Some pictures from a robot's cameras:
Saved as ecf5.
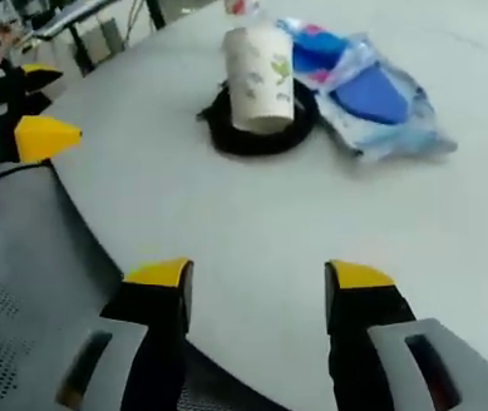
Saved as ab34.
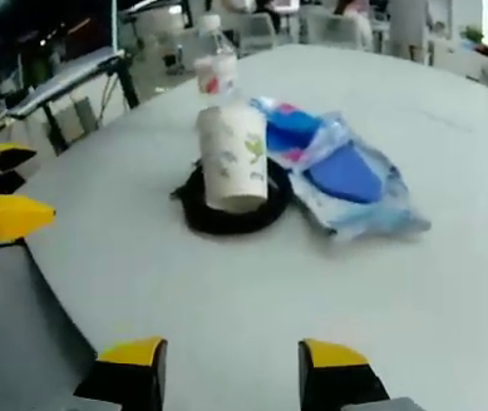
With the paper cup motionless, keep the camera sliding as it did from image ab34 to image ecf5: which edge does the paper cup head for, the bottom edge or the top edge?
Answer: the top edge
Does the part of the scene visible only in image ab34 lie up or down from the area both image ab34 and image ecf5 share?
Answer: up
